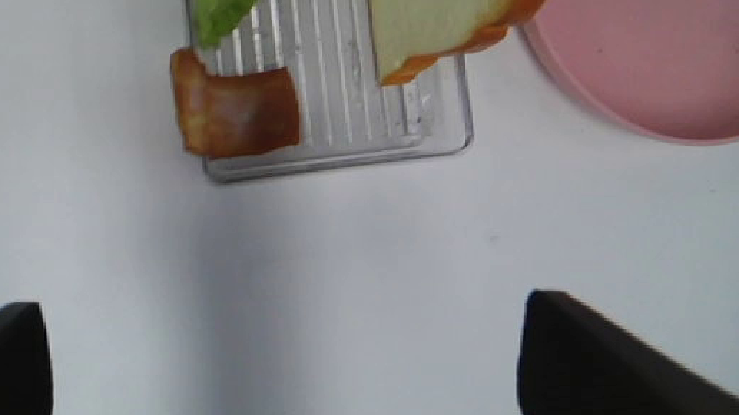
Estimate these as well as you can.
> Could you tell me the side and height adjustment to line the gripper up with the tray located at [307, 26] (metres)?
Right 0.018m, up 0.004m
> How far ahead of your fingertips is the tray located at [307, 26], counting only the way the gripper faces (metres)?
0.284m
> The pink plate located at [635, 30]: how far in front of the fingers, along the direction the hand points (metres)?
0.305m
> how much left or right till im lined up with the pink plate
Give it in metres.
Right 0.208m
